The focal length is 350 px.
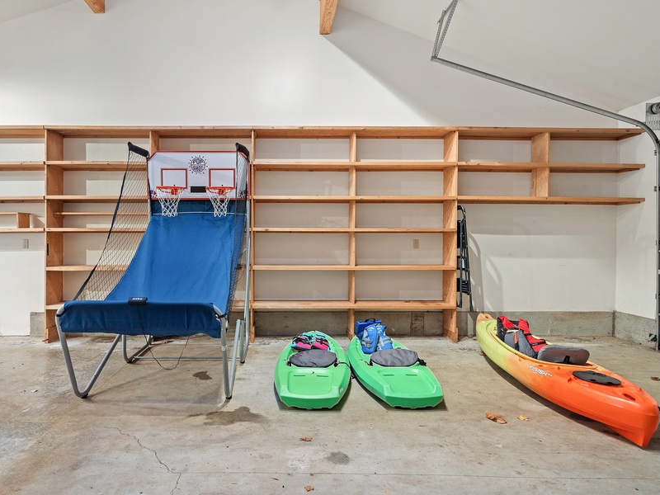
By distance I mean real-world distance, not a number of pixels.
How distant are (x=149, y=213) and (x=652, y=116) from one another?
18.0 ft

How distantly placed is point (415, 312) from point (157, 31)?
4.53 metres

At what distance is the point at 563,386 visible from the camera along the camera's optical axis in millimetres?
2364

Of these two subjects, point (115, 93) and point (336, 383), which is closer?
point (336, 383)

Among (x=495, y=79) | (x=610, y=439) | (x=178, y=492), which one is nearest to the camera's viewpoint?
(x=178, y=492)

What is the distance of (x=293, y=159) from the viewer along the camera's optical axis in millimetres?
4165

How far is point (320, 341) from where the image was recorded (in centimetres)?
316

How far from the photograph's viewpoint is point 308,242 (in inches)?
166

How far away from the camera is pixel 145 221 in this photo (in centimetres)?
398

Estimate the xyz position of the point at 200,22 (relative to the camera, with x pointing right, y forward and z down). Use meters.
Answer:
(-1.55, 4.07, -2.67)

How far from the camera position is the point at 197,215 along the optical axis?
354 cm

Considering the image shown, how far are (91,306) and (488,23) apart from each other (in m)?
4.41

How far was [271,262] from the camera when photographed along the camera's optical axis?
13.8ft

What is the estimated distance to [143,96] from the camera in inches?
158

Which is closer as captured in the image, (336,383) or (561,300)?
(336,383)

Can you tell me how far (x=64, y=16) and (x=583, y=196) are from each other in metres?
6.51

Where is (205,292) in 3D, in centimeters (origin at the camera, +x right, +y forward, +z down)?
(-108, 297, 39)

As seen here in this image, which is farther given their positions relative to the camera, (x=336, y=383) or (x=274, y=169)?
(x=274, y=169)

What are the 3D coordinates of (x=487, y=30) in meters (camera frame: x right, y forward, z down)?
(1.67, 3.76, -2.30)

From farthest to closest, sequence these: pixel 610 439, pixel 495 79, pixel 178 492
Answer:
1. pixel 495 79
2. pixel 610 439
3. pixel 178 492

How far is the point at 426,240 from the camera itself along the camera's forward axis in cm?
431

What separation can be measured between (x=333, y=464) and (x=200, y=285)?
1872 millimetres

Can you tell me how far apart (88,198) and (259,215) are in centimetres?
188
